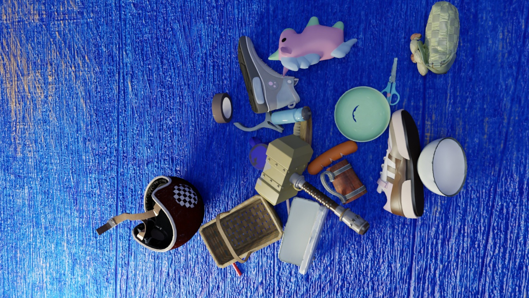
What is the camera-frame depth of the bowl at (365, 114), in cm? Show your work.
Edge pixels: (334, 114), (390, 114)
Real size across the line of sight ≈ 15.9 cm
Size in the image = 390 − 334 = 56 px
Focal length ≈ 380 px
Distance = focal length × real size ÷ size in the image = 380 × 15.9 ÷ 56 = 107.9 cm
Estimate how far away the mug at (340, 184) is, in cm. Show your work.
Edge pixels: (330, 166), (352, 200)
Real size across the line of sight ≈ 11.6 cm
Size in the image = √((352 − 330)² + (200 − 166)²) = 40 px
Distance = focal length × real size ÷ size in the image = 380 × 11.6 ÷ 40 = 110.2 cm
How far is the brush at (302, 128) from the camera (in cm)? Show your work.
Edge pixels: (306, 106), (306, 143)
Real size across the line of sight ≈ 11.0 cm
Size in the image = 143 − 106 = 37 px
Distance = focal length × real size ÷ size in the image = 380 × 11.0 ÷ 37 = 113.0 cm
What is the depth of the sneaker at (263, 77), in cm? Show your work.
Edge pixels: (244, 36), (265, 112)
Real size across the line of sight ≈ 23.9 cm
Size in the image = √((265 − 244)² + (112 − 36)²) = 79 px
Distance = focal length × real size ÷ size in the image = 380 × 23.9 ÷ 79 = 115.0 cm
